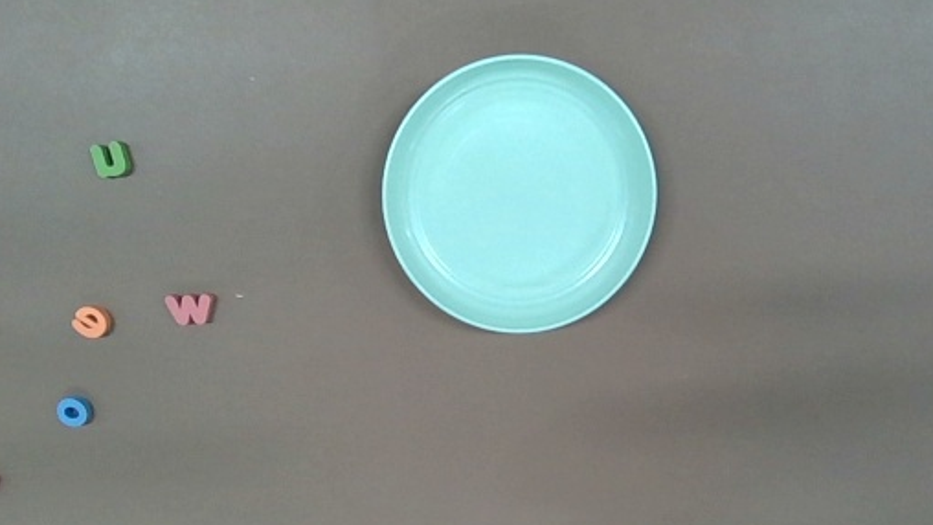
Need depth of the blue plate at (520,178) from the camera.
532 millimetres
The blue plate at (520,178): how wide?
198 millimetres
